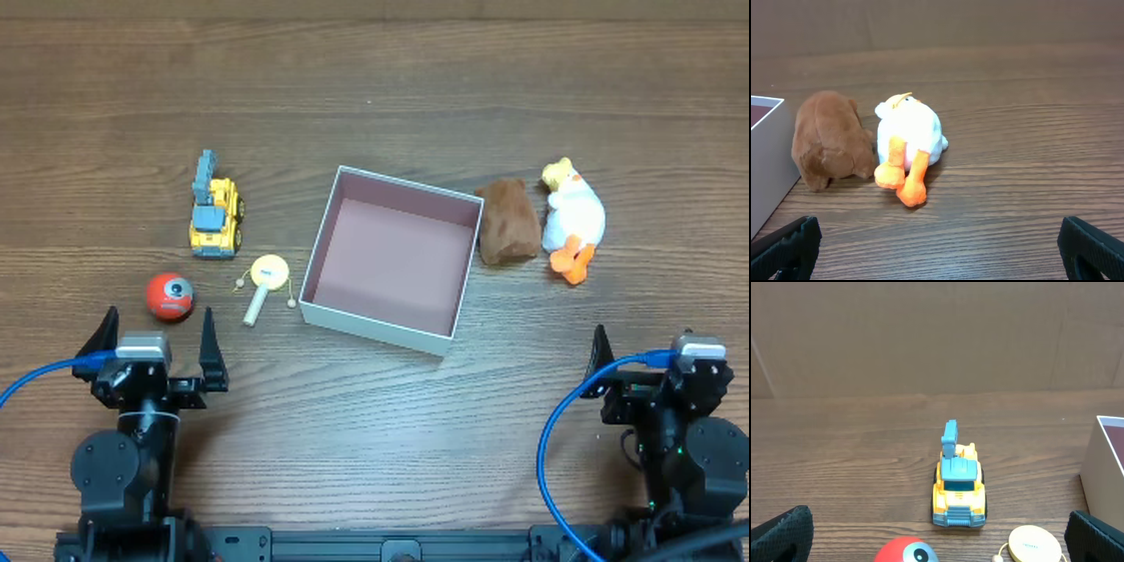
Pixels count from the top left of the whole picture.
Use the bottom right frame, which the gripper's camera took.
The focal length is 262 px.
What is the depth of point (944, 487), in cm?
27.7
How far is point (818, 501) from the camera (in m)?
0.334
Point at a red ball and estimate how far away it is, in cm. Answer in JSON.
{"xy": [908, 557], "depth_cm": 20.3}
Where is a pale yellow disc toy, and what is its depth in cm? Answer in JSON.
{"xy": [1029, 545], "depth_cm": 26.0}
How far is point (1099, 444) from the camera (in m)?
0.294
